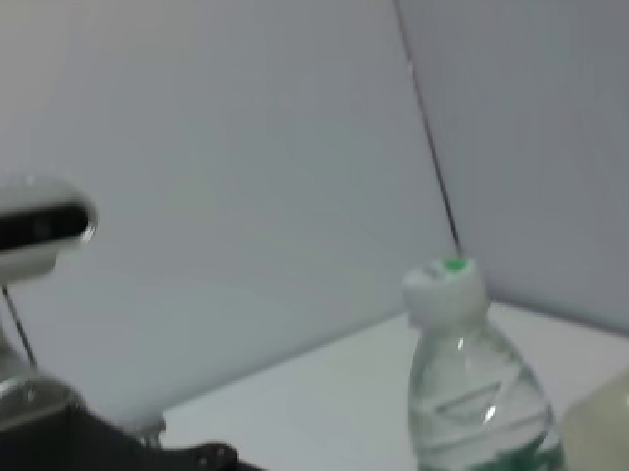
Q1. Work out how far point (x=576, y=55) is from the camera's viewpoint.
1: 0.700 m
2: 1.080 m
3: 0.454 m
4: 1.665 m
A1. 1: 0.700 m

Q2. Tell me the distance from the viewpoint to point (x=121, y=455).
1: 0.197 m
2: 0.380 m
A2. 2: 0.380 m

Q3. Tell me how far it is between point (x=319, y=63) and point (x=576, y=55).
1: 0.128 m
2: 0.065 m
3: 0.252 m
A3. 3: 0.252 m

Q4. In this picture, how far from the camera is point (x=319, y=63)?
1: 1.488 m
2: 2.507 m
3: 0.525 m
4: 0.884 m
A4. 4: 0.884 m

